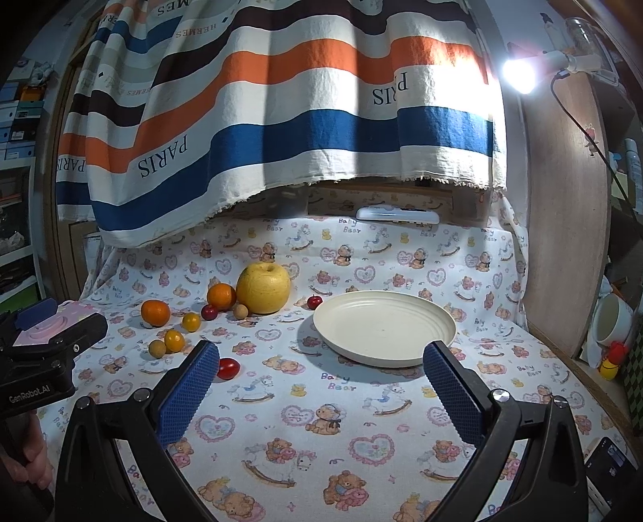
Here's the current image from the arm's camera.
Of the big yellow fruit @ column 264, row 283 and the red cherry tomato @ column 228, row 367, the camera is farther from the big yellow fruit.
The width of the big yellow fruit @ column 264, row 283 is 8 centimetres.
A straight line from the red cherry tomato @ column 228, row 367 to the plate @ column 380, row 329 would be 21 centimetres long.
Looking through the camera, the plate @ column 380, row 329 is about 33 centimetres away.
